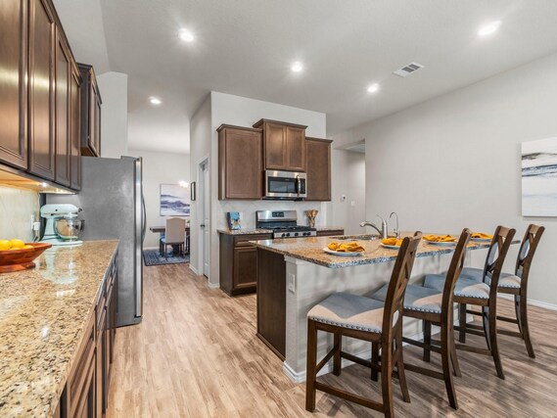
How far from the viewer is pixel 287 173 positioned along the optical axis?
4.53 m

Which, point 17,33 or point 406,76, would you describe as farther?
point 406,76

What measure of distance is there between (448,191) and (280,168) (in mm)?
2611

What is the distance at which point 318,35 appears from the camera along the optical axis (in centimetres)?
297

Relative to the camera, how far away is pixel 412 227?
16.2ft

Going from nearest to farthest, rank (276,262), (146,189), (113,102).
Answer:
1. (276,262)
2. (113,102)
3. (146,189)

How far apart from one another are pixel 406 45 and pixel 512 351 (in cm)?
313

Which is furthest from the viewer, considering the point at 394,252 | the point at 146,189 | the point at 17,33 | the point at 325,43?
the point at 146,189

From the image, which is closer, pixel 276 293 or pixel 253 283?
pixel 276 293

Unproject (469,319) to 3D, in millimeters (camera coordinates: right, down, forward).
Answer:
(1984, 1150, 2952)

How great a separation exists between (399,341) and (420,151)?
3983 mm

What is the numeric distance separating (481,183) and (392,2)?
2770 millimetres

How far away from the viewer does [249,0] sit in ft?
8.13

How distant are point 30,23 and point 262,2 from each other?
5.94ft

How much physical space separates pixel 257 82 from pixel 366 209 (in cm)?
335

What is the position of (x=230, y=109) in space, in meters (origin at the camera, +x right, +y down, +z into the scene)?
(-0.75, -1.56, 4.48)

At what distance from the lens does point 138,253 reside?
9.68 ft

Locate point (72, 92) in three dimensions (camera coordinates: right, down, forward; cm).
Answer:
(-161, -91, 225)

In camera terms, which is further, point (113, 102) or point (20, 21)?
point (113, 102)

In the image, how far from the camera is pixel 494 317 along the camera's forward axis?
1945 millimetres

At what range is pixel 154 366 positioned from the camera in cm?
219

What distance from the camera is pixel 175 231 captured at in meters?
6.92

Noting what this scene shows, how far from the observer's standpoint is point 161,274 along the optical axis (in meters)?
5.23
